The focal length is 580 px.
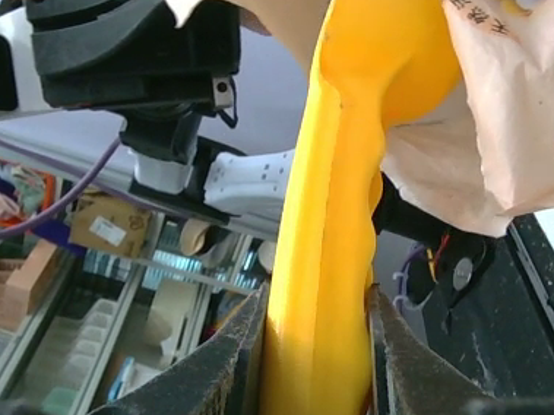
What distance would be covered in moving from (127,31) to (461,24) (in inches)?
6.80

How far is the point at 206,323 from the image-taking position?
2.80 m

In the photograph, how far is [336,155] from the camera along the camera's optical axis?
0.14m

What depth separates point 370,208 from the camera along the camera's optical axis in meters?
0.14

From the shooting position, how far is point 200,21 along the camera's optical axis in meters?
0.29

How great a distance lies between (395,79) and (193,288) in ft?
9.33

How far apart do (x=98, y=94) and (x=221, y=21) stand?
7.4cm

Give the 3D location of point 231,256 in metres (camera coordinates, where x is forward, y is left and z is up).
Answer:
(2.971, 0.224, -0.251)

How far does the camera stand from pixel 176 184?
25.92 inches

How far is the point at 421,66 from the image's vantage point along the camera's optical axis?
0.16 m

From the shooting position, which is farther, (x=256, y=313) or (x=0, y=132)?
(x=0, y=132)

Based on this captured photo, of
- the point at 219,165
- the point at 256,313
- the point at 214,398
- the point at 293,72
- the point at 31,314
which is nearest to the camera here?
the point at 214,398

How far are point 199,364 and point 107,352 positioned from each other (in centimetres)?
254.8

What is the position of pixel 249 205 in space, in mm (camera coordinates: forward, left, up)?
(631, 29, 2)

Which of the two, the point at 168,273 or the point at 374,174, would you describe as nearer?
the point at 374,174

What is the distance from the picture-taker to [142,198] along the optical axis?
698 millimetres

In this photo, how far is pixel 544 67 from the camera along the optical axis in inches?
5.67

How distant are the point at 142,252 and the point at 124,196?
202.4 centimetres

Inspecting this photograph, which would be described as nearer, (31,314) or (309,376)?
(309,376)

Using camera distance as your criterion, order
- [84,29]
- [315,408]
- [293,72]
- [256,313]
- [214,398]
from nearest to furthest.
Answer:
[214,398] → [315,408] → [256,313] → [84,29] → [293,72]

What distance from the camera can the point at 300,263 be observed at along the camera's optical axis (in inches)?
4.82

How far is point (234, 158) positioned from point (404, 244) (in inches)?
8.40

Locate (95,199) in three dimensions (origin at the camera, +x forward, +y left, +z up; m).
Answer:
(2.577, 0.772, 0.033)
